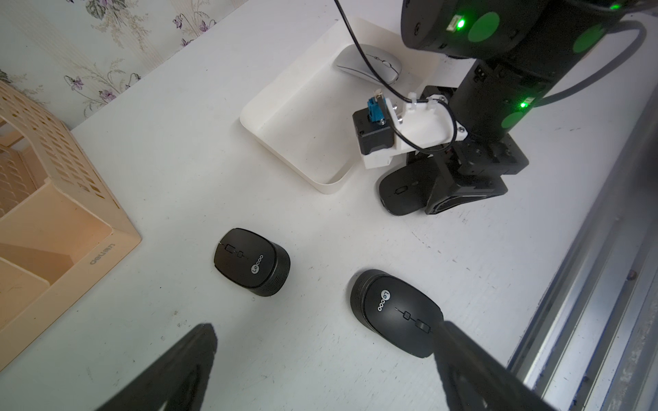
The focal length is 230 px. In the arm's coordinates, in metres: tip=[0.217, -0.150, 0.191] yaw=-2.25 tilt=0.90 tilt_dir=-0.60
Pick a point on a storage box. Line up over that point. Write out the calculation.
Storage box: pixel (67, 230)
Going straight down, the gripper lands at: (341, 321)
Offset right in the image ≈ -0.343 m
Offset up in the image ≈ 0.098 m
Image right, in the arm's axes = (cos(yaw), sin(yaw)) = (cos(-2.25), sin(-2.25)) = (-0.628, -0.778)
Image up, in the arm's axes = (-sin(yaw), cos(yaw)) = (0.778, -0.628)
Move = offset right × image right + offset up × image up = -0.343 × (-0.628, -0.778) + 0.098 × (0.778, -0.628) = (0.292, 0.205) m
Target = tip + move = (0.217, -0.150) + (0.292, 0.205) = (0.509, 0.055) m
Distance to move = √(0.292² + 0.205²) = 0.357 m
Lined up before moving (within 0.02 m)? 0.357 ≥ 0.02, so no
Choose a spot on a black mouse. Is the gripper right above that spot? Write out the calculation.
Black mouse: pixel (391, 307)
Going straight down, the gripper lands at: (341, 321)
Offset right in the image ≈ 0.053 m
Offset up in the image ≈ 0.012 m
Image right, in the arm's axes = (cos(yaw), sin(yaw)) = (cos(-2.25), sin(-2.25)) = (-0.628, -0.778)
Image up, in the arm's axes = (-sin(yaw), cos(yaw)) = (0.778, -0.628)
Move = offset right × image right + offset up × image up = 0.053 × (-0.628, -0.778) + 0.012 × (0.778, -0.628) = (-0.024, -0.049) m
Target = tip + move = (0.217, -0.150) + (-0.024, -0.049) = (0.193, -0.199) m
Distance to move = √((-0.024)² + (-0.049)²) = 0.055 m
Lined up (within 0.02 m)? 0.055 ≥ 0.02, so no
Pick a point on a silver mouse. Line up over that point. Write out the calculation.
Silver mouse: pixel (385, 62)
Going straight down, the gripper lands at: (341, 321)
Offset right in the image ≈ 0.084 m
Offset up in the image ≈ 0.354 m
Image right, in the arm's axes = (cos(yaw), sin(yaw)) = (cos(-2.25), sin(-2.25)) = (-0.628, -0.778)
Image up, in the arm's axes = (-sin(yaw), cos(yaw)) = (0.778, -0.628)
Move = offset right × image right + offset up × image up = 0.084 × (-0.628, -0.778) + 0.354 × (0.778, -0.628) = (0.223, -0.288) m
Target = tip + move = (0.217, -0.150) + (0.223, -0.288) = (0.440, -0.438) m
Distance to move = √(0.223² + (-0.288)²) = 0.364 m
Lined up before moving (within 0.02 m)? 0.364 ≥ 0.02, so no
